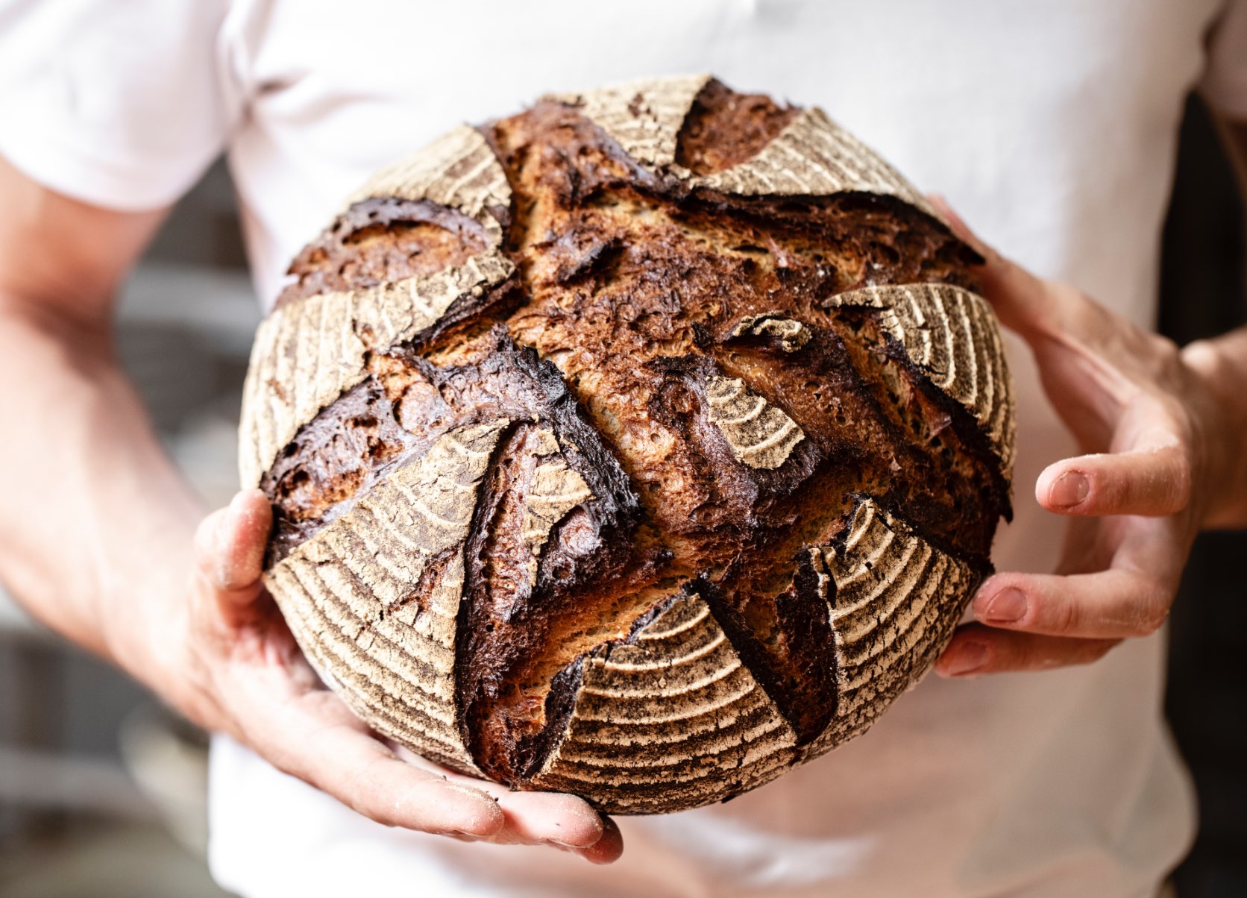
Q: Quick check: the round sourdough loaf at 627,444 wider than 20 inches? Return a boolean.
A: false
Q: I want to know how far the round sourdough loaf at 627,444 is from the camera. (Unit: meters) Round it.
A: 0.50
